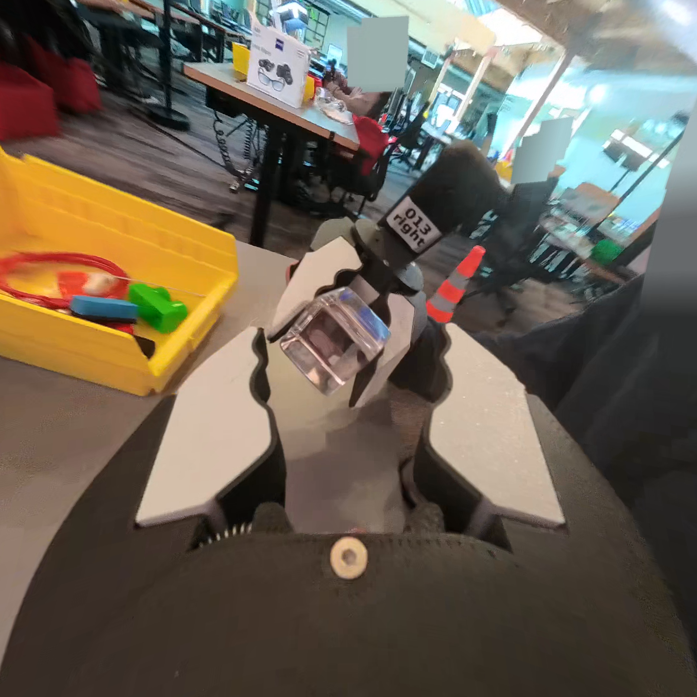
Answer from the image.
Is the small cone at (455, 284) set back farther from the camera than the point at (368, 423)? yes
Camera-wise, the point at (57, 679) or the tabletop at (52, 437), which is closer? point at (57, 679)
I'm trying to figure out if the blue block at (104, 307) or the yellow plastic bin at (110, 240) is closer to the camera. Which? blue block
What's the depth of the green block at (158, 306) in this frame in cm? Digits only. 35.5
Give the 3D distance separating the blue block at (104, 307) and the tabletop at (52, 437). I need it in cm. Digits only. 13.1
Quick one: how much further out is the point at (690, 506) than the point at (576, 555) in cm? Digits only. 14.4
